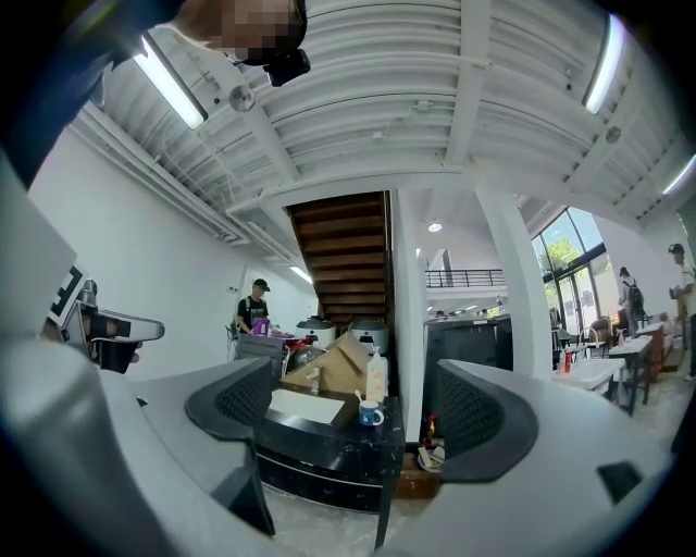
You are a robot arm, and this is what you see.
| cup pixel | (371, 415) |
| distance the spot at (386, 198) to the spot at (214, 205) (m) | 2.42 |
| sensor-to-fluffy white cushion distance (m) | Not found |
